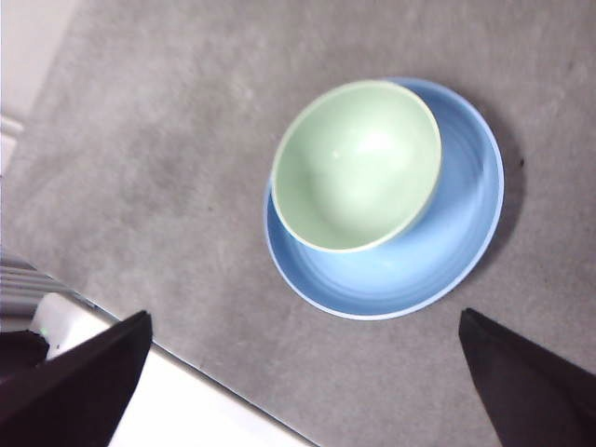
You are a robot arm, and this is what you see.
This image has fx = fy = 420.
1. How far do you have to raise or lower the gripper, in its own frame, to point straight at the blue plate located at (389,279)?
Move 90 mm down.
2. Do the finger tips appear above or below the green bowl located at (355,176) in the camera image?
In the camera image, the finger tips are below the green bowl located at (355,176).
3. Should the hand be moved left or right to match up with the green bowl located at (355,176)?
My answer: right.
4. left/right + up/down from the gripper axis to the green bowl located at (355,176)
It's 44 mm right and 24 mm down in the gripper's frame.
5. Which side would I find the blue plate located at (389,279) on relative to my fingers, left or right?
Confirmed: right.
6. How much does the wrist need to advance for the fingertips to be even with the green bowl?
257 mm in the pointing direction.
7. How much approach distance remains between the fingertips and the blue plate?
187 mm more.
